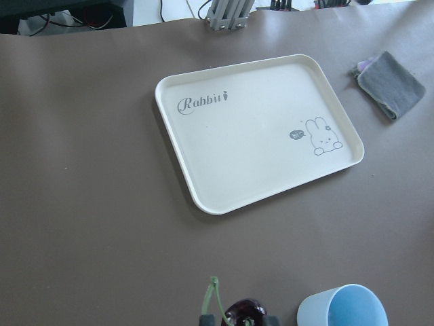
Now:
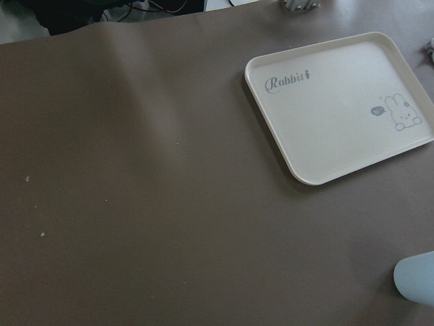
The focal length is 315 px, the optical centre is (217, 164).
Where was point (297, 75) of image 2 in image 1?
[214, 96]
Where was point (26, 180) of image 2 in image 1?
out of view
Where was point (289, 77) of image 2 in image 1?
[205, 97]
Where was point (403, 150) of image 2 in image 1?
[319, 176]
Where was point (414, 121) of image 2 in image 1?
[334, 145]
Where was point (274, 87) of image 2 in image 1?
[187, 108]
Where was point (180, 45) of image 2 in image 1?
[87, 61]
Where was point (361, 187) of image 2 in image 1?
[272, 215]
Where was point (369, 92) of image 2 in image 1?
[290, 115]
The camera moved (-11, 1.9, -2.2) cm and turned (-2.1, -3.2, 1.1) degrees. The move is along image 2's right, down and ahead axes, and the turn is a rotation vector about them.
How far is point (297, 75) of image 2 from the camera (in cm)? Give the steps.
In image 1: (214, 96)
Lens distortion: small
Without the rotation = (214, 96) rotated by (2.1, 3.2, -1.1) degrees = (230, 84)
Parallax in x = 230 − 297 = -67 px
Pixels from centre = 230 − 217 = 13 px
Depth = (focal length × move right − pixels from centre × move ahead) ÷ parallax = (315 × (-11) − 13 × (-2.2)) ÷ (-67) = (-3465 − (-28.6)) ÷ (-67) = -3436.4 ÷ (-67) = 51.3 cm
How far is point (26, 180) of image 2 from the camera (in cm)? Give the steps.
In image 1: out of view, so can't triangulate
Depth by eye ≈ 38.2 cm
